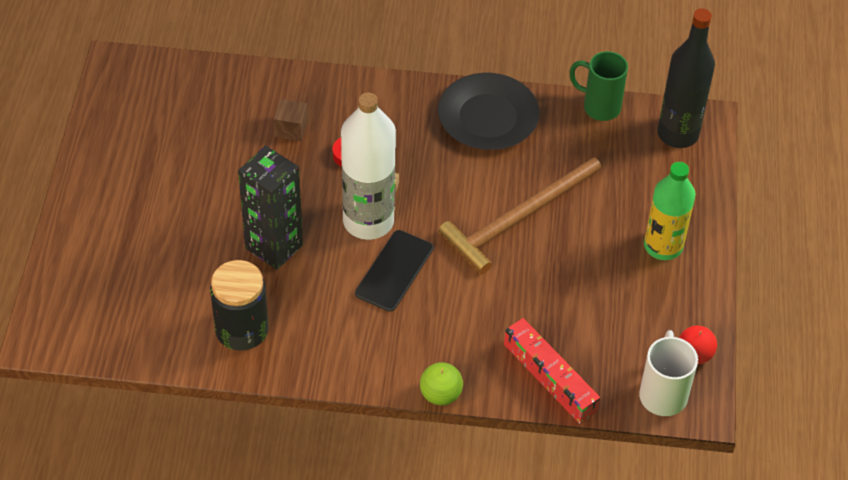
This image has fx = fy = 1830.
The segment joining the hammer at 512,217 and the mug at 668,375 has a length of 39 cm.
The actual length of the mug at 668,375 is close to 13 cm.
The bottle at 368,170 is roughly 8 cm across.
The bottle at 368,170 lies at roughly 298 cm from the camera.
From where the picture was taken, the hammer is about 313 cm away.
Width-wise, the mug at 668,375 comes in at 8 cm.
